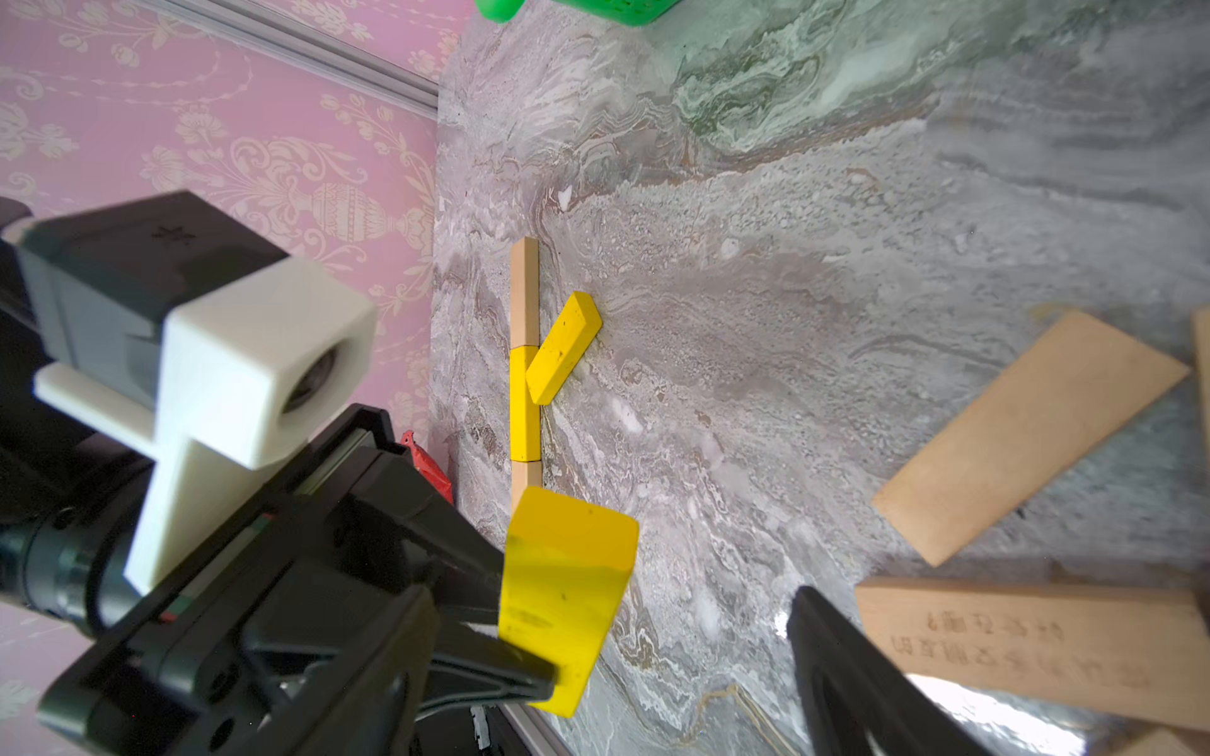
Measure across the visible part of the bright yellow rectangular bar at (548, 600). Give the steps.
Real size ≈ 2.9 cm
Edges: (502, 585), (612, 622)
Apparent size = √((612 − 502)² + (622 − 585)²) = 116 px
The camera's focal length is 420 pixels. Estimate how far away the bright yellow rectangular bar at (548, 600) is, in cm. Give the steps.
Depth = focal length × real size / apparent size = 420 × 2.9 / 116 = 10.5 cm
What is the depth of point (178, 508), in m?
0.096
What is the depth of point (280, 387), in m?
0.078
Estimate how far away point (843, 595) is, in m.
0.165
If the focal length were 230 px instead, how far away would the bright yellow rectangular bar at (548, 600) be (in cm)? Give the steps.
Depth = focal length × real size / apparent size = 230 × 2.9 / 116 = 5.8 cm
